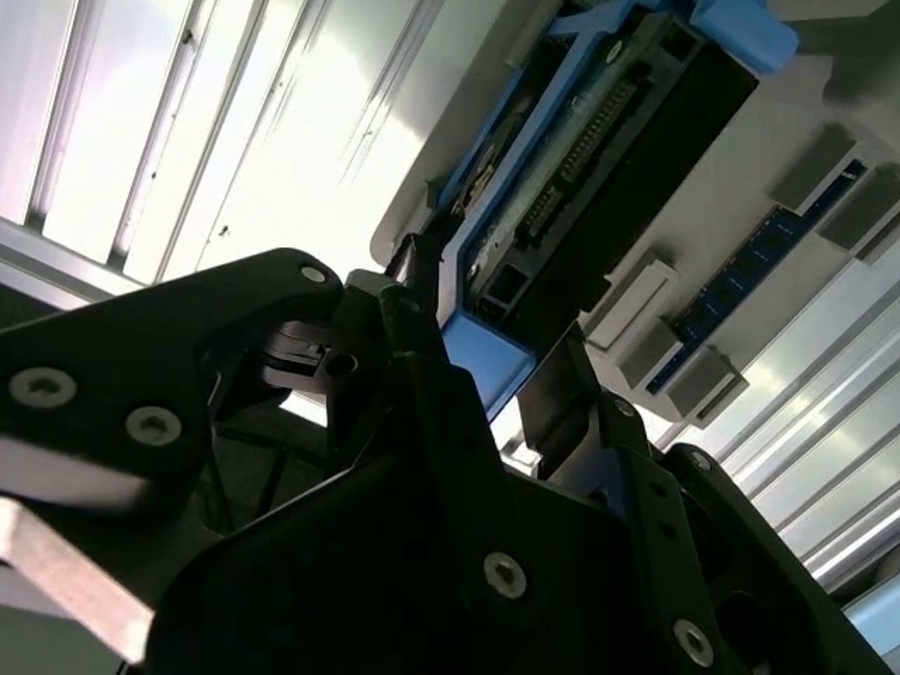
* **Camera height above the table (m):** 0.264
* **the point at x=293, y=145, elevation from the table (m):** 0.000
